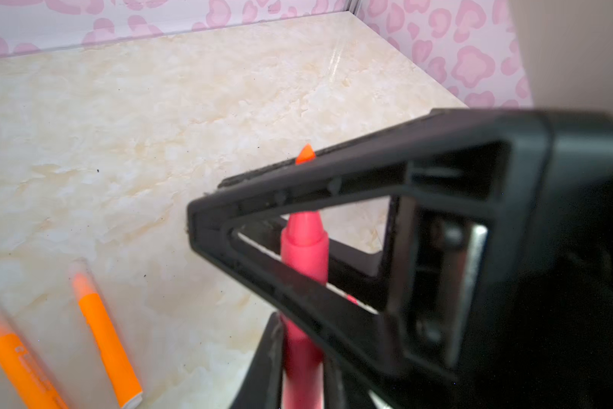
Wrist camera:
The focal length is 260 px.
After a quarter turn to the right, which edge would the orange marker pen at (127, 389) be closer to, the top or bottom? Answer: Top.
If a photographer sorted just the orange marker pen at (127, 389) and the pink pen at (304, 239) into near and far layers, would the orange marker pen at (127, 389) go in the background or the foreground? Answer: The background.
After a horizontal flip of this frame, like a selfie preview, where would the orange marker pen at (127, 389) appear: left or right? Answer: Right.
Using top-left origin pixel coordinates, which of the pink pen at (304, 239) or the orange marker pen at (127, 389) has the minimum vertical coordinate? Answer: The pink pen.
